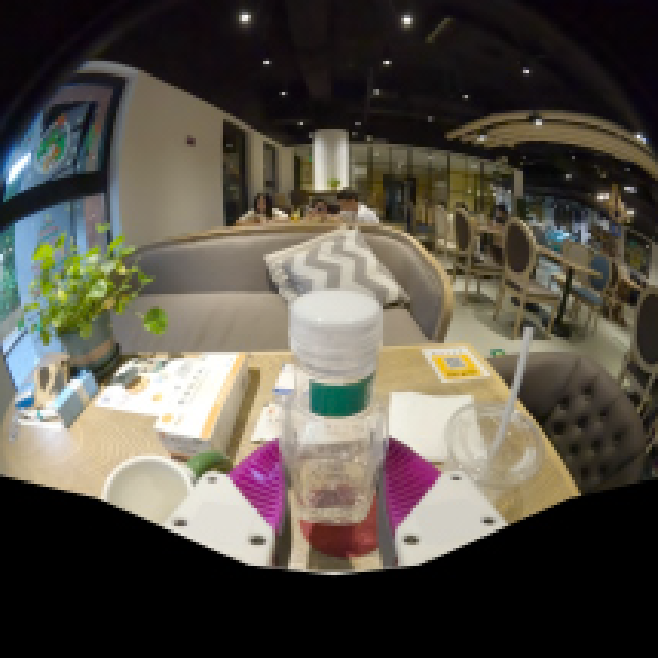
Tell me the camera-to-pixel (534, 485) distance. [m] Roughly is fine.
0.2 m
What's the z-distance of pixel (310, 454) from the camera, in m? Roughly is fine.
0.1 m
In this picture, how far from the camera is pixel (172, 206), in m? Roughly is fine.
1.9 m
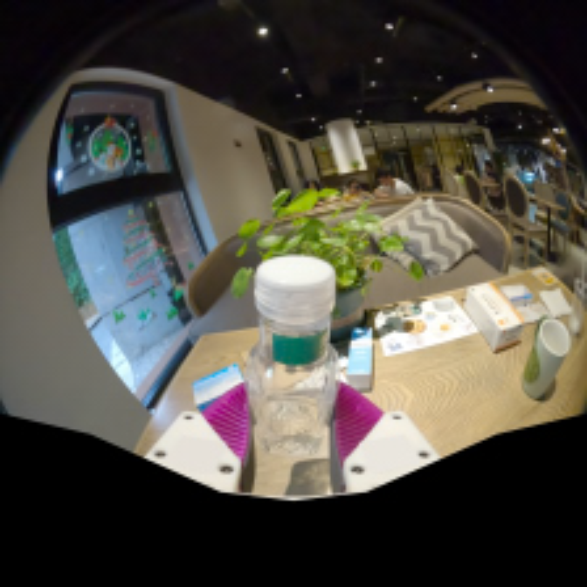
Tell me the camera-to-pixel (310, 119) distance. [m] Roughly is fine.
3.9 m
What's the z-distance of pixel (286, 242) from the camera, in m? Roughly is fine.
0.4 m
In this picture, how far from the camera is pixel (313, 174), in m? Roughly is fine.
5.5 m
